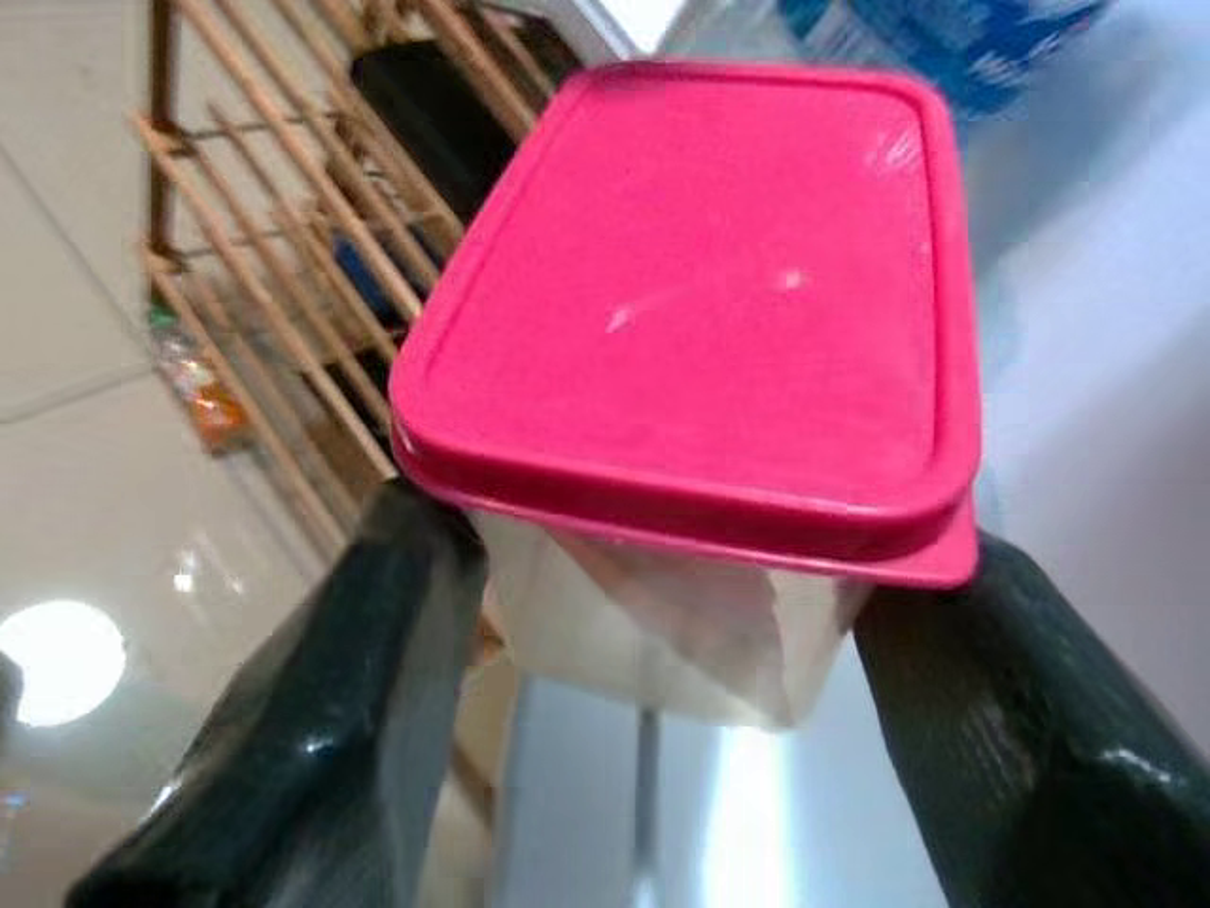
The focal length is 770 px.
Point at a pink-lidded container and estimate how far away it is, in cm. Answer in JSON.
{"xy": [687, 377], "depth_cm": 8.4}
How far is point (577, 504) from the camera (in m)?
0.078
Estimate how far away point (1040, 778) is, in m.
0.062
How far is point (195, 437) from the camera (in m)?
0.795
